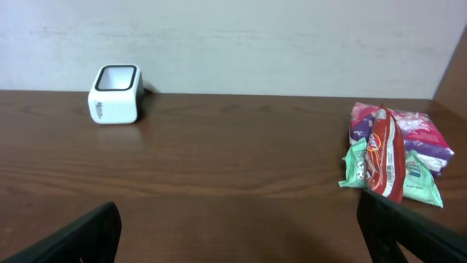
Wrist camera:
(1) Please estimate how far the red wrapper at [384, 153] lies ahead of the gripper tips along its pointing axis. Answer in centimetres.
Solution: Approx. 19.8 cm.
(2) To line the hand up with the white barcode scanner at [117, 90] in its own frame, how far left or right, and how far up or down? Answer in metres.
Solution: Left by 0.217 m and down by 0.046 m.
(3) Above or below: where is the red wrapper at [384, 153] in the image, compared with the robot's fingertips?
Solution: Above.
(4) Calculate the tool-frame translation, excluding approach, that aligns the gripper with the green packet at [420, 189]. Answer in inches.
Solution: Right by 9.8 in and down by 5.1 in.
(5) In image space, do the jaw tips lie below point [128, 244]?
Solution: Nope.
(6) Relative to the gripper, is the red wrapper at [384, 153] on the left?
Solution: Nope.
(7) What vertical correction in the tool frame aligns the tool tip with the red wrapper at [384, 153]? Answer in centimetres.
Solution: Down by 8.5 cm.
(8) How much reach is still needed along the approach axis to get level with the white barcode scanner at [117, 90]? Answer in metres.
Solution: Approx. 0.362 m.
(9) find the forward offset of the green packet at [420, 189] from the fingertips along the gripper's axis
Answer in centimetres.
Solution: Approx. 18.0 cm.
